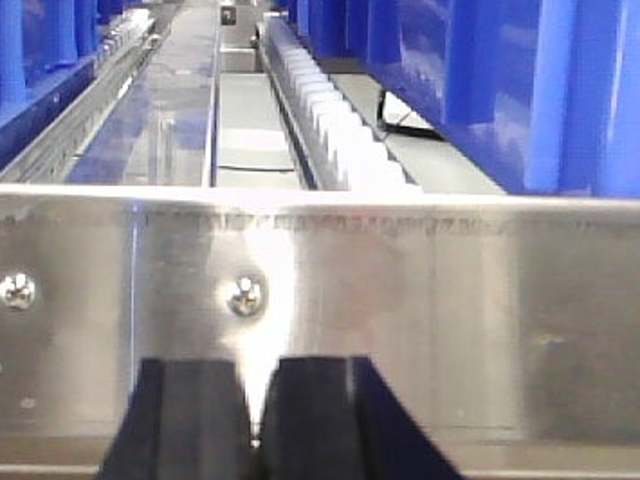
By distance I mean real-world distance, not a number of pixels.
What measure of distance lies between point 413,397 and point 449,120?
0.172 meters

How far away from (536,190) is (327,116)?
0.226 m

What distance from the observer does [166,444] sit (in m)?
0.091

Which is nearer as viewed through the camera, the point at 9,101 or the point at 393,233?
the point at 393,233

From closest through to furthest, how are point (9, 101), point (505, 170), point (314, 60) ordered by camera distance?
point (505, 170) < point (9, 101) < point (314, 60)

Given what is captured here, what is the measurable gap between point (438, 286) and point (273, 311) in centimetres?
4.4

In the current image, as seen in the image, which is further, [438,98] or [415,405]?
[438,98]

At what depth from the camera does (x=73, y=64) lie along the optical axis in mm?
521

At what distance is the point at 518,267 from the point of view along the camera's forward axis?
241 millimetres

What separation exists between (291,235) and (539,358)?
73 millimetres

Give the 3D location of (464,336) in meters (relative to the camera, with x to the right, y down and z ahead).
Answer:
(0.037, 0.025, 0.239)

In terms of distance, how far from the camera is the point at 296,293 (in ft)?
0.763

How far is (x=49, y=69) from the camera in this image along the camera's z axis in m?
0.480

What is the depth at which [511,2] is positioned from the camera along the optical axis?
30.5cm

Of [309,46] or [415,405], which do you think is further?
[309,46]

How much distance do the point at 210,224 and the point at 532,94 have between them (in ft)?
0.358

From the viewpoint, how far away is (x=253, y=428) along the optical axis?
96mm

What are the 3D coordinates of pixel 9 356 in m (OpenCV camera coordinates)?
(-0.080, 0.030, 0.227)

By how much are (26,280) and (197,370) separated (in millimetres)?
137

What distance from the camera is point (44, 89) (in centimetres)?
43.5

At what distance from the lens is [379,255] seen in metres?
0.233

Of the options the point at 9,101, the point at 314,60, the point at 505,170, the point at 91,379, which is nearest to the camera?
the point at 91,379

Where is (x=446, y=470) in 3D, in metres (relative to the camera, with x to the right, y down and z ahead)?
(0.012, 0.022, 0.088)
